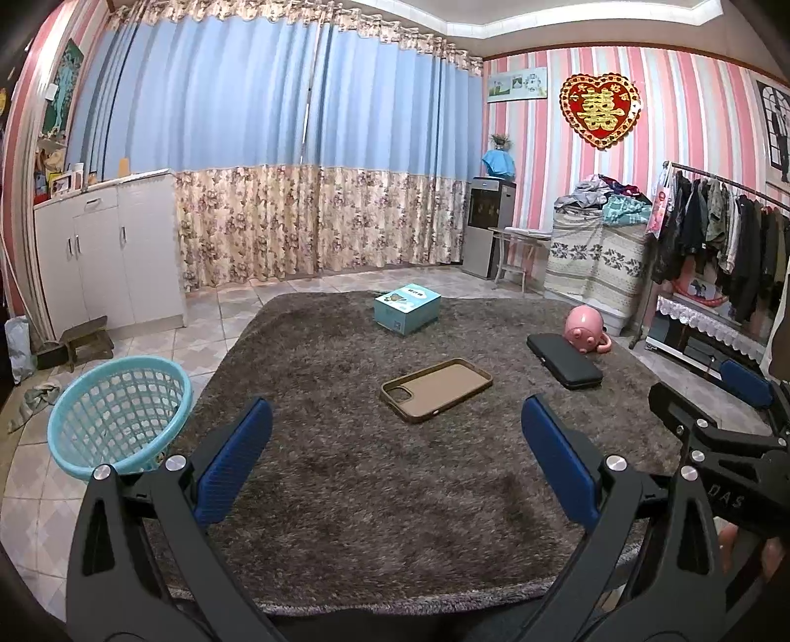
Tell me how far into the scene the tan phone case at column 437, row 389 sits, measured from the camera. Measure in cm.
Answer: 38.3 centimeters.
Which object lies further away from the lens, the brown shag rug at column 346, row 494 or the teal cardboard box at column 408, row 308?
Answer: The teal cardboard box.
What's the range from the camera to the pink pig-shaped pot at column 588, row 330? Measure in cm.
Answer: 47.1 centimeters.
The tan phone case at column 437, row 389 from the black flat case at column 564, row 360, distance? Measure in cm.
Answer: 22.6 centimeters.
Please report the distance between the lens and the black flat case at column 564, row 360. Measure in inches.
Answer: 17.1 inches.
